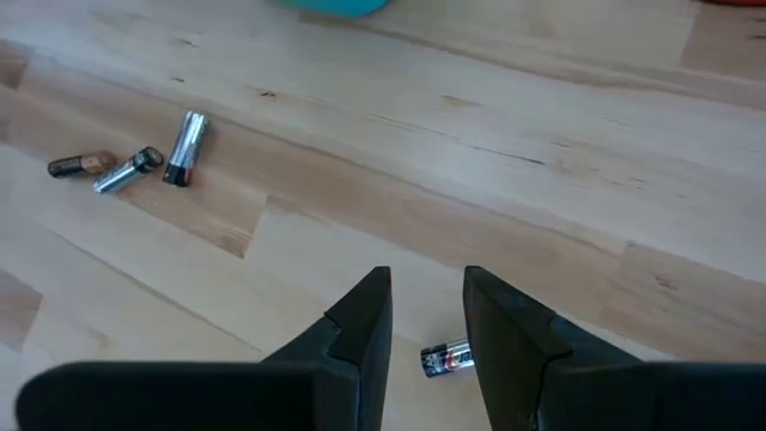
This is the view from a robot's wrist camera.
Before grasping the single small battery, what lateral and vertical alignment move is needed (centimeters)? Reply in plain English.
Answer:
1.8 centimeters to the right and 7.4 centimeters down to line up with the single small battery.
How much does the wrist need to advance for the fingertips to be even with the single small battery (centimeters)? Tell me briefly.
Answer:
About 5.9 centimeters along the axis.
